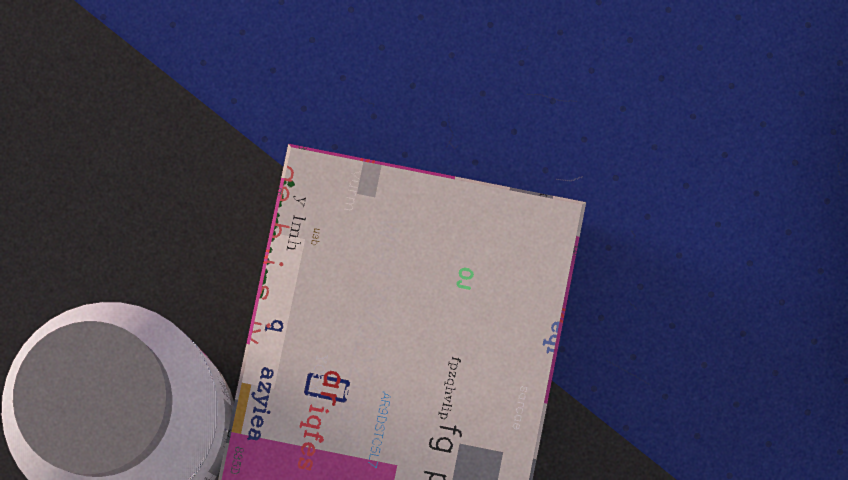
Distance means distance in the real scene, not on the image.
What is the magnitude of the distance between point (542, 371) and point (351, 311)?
4.4 cm

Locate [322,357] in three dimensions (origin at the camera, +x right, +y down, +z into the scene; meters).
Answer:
(-0.023, 0.026, 0.576)

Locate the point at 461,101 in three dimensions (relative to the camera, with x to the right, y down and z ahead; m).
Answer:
(0.009, -0.033, 0.613)

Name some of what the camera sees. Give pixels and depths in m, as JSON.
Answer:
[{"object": "bottle", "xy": [115, 400], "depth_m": 0.506}]

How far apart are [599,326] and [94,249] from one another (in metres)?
0.120

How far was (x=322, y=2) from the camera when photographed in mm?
616

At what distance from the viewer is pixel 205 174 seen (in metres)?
0.610

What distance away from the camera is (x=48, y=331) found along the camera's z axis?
1.746 ft

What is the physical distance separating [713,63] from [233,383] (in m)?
0.136

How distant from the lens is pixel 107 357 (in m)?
0.507

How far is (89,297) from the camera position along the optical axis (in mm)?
606

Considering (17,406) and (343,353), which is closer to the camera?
(17,406)

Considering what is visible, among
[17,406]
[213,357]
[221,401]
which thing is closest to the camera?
[17,406]

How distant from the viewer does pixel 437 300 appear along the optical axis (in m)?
0.577

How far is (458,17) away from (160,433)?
15.1 centimetres

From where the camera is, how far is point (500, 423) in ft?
1.882

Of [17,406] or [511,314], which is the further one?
[511,314]

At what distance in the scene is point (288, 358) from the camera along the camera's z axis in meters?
0.576
